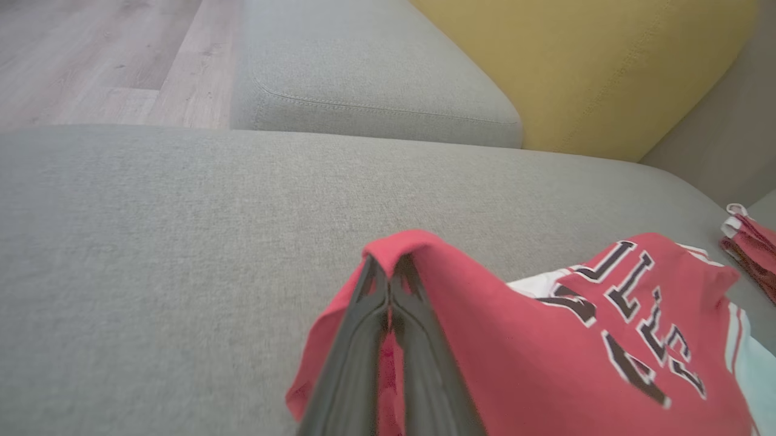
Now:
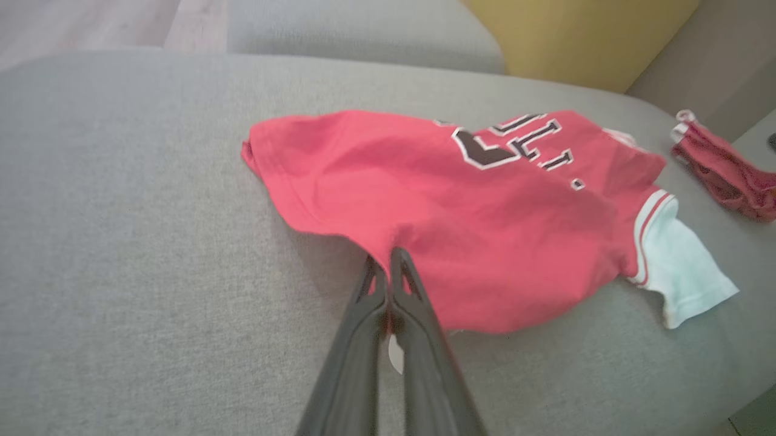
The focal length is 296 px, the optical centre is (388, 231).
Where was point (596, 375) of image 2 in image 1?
out of view
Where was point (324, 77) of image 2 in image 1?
[352, 169]
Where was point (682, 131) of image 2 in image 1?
[735, 227]
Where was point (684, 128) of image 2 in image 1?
[737, 224]
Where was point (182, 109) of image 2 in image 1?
[177, 229]
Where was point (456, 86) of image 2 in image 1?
[496, 175]
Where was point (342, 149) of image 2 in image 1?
hidden
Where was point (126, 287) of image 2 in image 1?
out of view
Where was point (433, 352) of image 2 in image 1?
on the gripper
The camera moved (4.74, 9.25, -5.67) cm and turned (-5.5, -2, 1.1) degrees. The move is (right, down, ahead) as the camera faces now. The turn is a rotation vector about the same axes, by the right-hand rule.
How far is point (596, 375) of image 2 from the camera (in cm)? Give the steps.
Match in image 1: out of view, so can't triangulate
Depth ≈ 21.2 cm
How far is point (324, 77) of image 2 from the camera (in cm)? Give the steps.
Match in image 1: (352, 169)
Lens distortion: small
Without the rotation = (352, 169) rotated by (5.5, 2, -1.1) degrees = (360, 140)
Shift in y = 140 − 77 = 63 px
Pixels from centre = 140 − 231 = -91 px
Depth = (focal length × move down − pixels from centre × move ahead) ÷ shift = (296 × 9.25 − (-91) × (-5.67)) ÷ 63 = (2738 − 515.97) ÷ 63 = 2222.03 ÷ 63 = 35.3 cm
